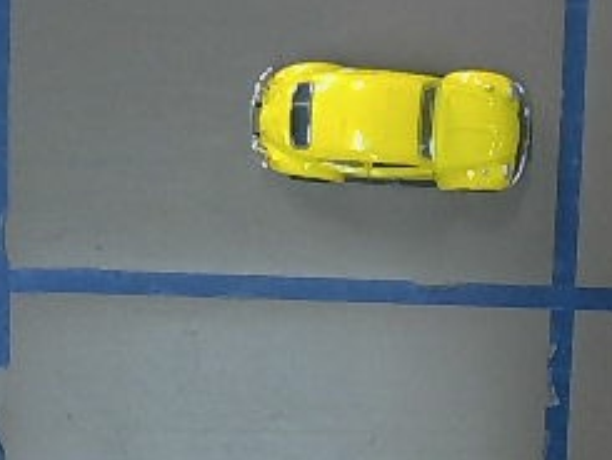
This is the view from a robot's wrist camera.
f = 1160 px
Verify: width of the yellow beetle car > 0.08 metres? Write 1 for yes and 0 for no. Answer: 0
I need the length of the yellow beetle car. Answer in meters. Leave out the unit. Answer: 0.113
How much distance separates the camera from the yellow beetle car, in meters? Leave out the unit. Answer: 0.447
